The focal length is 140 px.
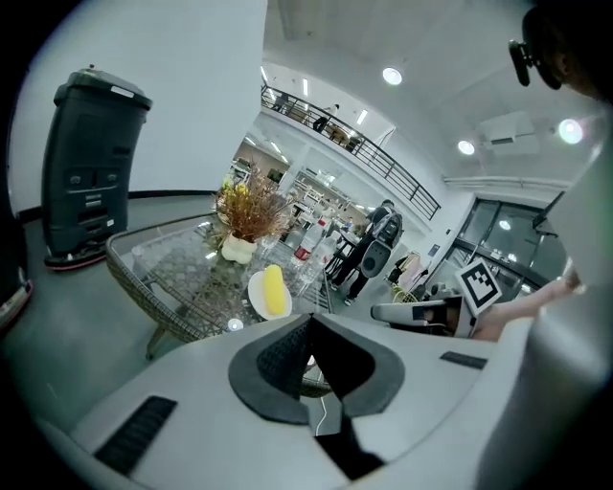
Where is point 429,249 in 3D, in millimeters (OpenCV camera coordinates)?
(4591, 179, 4584)

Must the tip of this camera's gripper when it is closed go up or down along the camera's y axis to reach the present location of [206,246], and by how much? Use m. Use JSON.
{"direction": "up", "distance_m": 0.048}

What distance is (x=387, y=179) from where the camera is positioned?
461.1cm

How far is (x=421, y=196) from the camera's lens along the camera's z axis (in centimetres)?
465.0

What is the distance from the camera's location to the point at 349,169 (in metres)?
4.465

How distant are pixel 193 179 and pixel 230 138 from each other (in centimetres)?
106.1

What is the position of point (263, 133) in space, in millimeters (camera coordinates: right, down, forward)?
(-1661, -4095, 4416)

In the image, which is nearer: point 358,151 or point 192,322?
point 192,322

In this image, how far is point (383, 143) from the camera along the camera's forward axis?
168.69 inches

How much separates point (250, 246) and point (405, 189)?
19.692ft

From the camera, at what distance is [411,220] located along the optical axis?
4818 millimetres

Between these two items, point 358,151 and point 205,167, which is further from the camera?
point 358,151

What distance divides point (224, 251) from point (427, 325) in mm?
479

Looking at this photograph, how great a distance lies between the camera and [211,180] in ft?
7.972

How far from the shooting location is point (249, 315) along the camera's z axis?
30.4 cm

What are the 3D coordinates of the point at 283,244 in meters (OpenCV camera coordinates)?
(-0.138, -0.001, 0.787)

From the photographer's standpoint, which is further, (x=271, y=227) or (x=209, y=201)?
(x=209, y=201)

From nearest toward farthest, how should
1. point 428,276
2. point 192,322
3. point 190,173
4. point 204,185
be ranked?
point 192,322
point 190,173
point 204,185
point 428,276

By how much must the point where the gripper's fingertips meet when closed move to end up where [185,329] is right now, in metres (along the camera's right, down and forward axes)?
(-0.215, 0.089, 0.067)

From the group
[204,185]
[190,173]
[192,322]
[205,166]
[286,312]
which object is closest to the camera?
[192,322]

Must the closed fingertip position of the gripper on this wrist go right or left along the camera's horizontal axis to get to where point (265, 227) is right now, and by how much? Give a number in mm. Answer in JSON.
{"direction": "left", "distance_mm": 120}

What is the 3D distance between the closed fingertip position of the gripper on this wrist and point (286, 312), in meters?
0.270

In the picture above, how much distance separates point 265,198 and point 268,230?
0.088m

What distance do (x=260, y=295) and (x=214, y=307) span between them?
115mm

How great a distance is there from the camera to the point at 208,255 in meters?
0.377

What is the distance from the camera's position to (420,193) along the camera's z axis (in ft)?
15.146

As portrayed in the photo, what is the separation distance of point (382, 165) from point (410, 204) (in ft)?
5.769
